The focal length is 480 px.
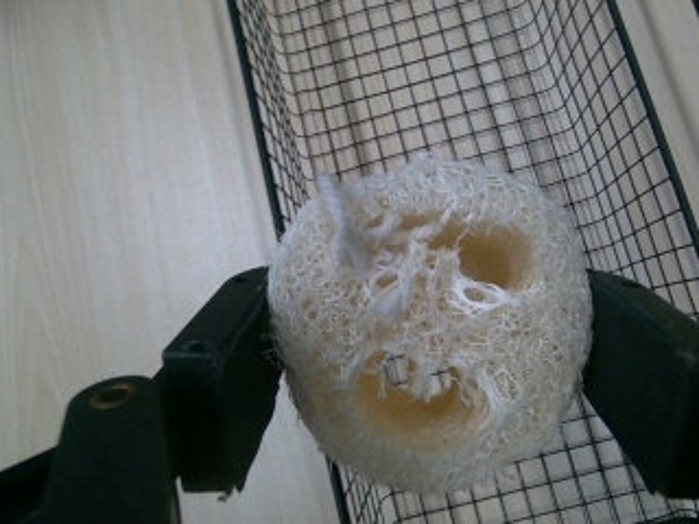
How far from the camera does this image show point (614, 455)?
22.2 centimetres

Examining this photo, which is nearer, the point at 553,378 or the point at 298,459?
the point at 553,378

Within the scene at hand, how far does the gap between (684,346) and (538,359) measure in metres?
0.021

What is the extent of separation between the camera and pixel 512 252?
0.264ft

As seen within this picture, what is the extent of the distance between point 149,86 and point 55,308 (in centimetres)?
14.0

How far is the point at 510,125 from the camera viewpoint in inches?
9.92

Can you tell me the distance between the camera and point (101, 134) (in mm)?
291

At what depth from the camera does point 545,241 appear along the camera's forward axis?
7.9 cm

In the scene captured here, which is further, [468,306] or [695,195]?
[695,195]

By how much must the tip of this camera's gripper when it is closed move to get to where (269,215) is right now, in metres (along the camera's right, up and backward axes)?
(-0.060, 0.033, -0.156)

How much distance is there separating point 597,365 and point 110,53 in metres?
0.322

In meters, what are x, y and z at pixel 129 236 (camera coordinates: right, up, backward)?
(-0.124, 0.014, -0.279)

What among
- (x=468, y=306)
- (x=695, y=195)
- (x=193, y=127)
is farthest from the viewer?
(x=193, y=127)

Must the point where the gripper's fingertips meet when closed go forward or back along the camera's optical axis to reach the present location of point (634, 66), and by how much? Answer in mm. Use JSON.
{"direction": "forward", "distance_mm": 62}

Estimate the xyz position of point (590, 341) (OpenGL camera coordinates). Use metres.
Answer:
(0.044, -0.014, -0.083)

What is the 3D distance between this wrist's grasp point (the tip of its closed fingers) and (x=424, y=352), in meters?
0.036

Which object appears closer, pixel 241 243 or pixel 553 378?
pixel 553 378

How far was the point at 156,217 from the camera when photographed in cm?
27.8

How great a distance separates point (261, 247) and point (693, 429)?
0.744ft

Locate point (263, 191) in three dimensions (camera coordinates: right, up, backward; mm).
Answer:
(-48, 40, -270)

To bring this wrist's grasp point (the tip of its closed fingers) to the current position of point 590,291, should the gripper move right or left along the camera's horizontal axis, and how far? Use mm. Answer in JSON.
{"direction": "right", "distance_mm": 28}

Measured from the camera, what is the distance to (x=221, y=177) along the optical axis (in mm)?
275

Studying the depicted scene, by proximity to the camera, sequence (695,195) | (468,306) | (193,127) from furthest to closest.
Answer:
(193,127)
(695,195)
(468,306)

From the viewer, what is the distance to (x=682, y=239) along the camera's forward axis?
9.05 inches

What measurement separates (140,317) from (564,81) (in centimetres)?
26.7

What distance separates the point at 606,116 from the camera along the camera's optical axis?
244 mm

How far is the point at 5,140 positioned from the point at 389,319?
0.320 meters
